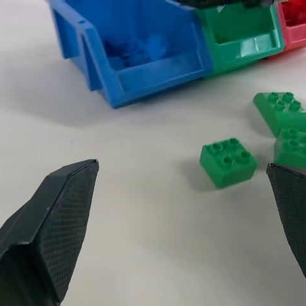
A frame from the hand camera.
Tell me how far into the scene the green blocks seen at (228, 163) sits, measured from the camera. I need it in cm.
18.8 cm
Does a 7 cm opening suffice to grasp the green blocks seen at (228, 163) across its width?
yep
